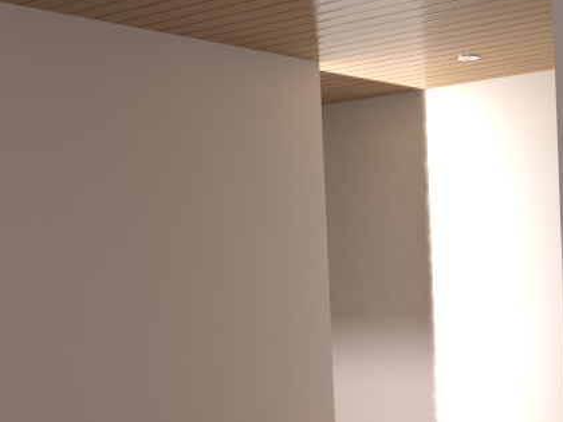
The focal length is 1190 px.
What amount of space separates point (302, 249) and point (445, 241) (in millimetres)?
1417

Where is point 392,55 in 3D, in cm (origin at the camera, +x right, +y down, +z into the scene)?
(55, -77, 597)

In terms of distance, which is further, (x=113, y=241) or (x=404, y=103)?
(x=404, y=103)

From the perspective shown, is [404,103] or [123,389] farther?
[404,103]

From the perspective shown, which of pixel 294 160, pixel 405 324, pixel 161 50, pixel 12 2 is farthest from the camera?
pixel 405 324

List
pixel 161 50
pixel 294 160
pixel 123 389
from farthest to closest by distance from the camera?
pixel 294 160
pixel 161 50
pixel 123 389

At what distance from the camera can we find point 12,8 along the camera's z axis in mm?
4619

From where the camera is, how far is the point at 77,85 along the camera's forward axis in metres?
4.83

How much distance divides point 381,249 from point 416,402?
3.14 feet

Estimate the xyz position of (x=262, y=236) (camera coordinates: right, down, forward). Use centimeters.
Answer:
(-9, 12, 563)

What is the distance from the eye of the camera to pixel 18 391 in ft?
14.7

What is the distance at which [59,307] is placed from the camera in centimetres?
467

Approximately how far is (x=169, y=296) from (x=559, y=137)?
2.27 metres

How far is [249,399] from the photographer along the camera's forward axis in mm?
5483

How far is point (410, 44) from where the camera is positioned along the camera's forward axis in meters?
5.72

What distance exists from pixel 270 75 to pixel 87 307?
1.60 meters

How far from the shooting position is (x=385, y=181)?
7.26 metres

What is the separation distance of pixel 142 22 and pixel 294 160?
118 centimetres

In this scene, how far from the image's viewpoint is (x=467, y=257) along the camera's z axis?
688 cm

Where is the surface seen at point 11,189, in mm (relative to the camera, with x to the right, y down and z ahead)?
(-1016, -77, 4539)

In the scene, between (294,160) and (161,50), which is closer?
(161,50)

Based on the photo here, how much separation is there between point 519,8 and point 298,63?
4.24 feet

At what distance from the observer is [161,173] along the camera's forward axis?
5156mm
